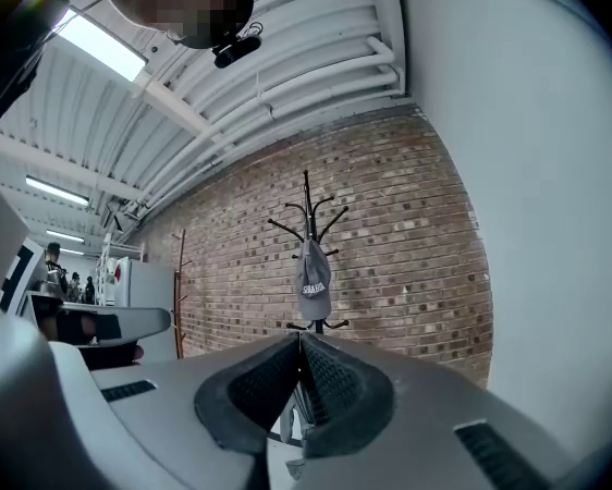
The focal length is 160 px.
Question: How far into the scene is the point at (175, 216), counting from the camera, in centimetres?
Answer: 183.7 centimetres.

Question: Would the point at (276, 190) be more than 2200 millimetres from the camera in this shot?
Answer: No.

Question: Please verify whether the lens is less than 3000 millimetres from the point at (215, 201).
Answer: Yes.

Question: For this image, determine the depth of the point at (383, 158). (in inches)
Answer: 40.4 inches.

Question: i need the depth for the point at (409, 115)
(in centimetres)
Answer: 102.0 centimetres.

